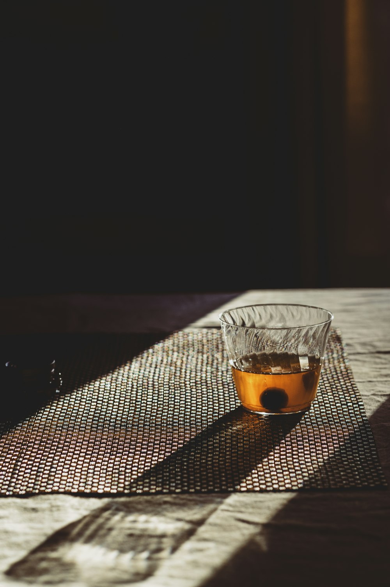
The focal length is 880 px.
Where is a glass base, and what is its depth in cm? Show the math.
Position in the image: (277, 412)
Edge pixels: (245, 411), (309, 408)
Size in pixels = √((309 − 245)² + (411 − 408)²) = 64 px
Real size ≈ 4.9 cm
Depth = focal length × real size / size in pixels = 880 × 4.9 / 64 = 67.4 cm
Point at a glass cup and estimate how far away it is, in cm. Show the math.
Position in the image: (276, 355)
Edge pixels: (276, 303), (276, 414)
Size in pixels = 414 − 303 = 111 px
Real size ≈ 8.5 cm
Depth = focal length × real size / size in pixels = 880 × 8.5 / 111 = 67.4 cm
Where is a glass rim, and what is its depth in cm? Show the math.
Position in the image: (277, 328)
Edge pixels: (218, 316), (333, 315)
Size in pixels = √((333 − 218)² + (316 − 315)²) = 115 px
Real size ≈ 9.1 cm
Depth = focal length × real size / size in pixels = 880 × 9.1 / 115 = 69.6 cm
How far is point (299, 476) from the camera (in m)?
0.591
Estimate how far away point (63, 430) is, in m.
0.660
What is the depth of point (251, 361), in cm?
68.9
